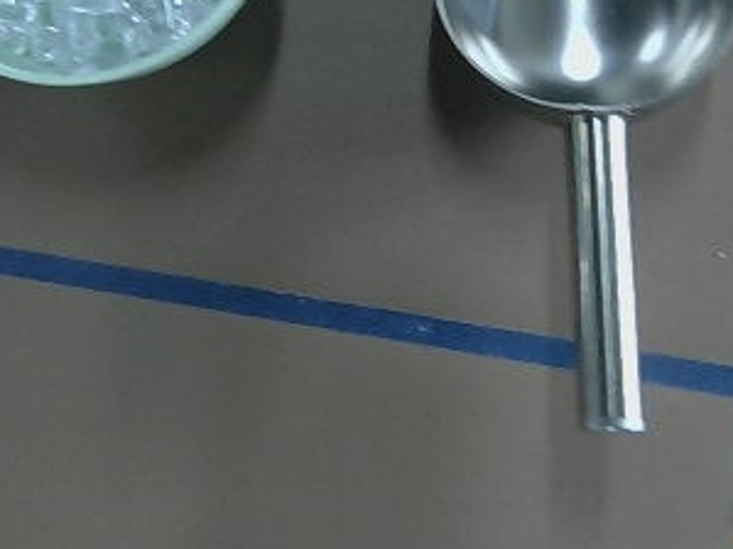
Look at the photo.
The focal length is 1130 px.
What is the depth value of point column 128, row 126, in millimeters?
407
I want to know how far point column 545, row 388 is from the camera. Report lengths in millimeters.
390
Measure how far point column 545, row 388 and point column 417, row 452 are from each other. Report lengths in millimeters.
48
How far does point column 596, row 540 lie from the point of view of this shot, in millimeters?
387
